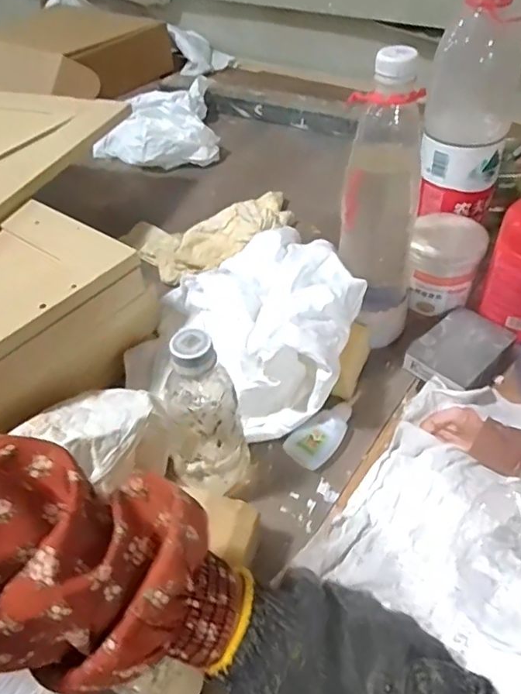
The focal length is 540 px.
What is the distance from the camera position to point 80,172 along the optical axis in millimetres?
766

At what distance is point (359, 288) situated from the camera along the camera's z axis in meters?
0.50

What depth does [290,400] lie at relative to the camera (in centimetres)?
51.2

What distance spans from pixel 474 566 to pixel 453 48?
1.498 feet

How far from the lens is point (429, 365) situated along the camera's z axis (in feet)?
1.74

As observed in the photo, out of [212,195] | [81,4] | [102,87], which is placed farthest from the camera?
[81,4]

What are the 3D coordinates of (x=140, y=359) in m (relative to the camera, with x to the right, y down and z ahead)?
(-0.122, 0.013, 0.559)

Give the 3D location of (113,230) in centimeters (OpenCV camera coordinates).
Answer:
(-23.6, -18.8, 87.0)

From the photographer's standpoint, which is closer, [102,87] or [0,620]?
[0,620]

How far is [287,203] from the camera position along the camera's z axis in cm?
77.3

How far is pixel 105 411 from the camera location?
0.47m

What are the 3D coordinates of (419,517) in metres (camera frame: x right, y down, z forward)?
(0.129, 0.139, 0.448)

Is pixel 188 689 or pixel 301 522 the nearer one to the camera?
pixel 188 689

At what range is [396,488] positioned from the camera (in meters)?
0.47

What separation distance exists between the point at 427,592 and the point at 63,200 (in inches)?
26.36

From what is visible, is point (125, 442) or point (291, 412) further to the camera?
point (291, 412)

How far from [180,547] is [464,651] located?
0.25m

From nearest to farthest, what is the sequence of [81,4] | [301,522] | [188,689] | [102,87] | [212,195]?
[188,689]
[301,522]
[212,195]
[102,87]
[81,4]

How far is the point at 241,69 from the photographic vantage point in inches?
45.79

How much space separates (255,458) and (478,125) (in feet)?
1.28

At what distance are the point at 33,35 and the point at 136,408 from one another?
3.662 ft

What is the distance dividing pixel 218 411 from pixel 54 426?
0.15 metres

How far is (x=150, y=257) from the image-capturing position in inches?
26.80
